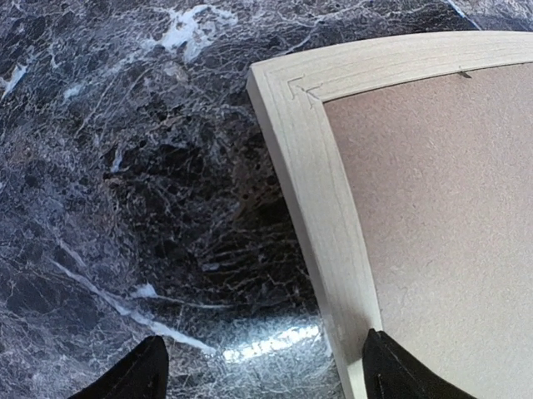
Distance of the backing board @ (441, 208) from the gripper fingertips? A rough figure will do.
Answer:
3 inches
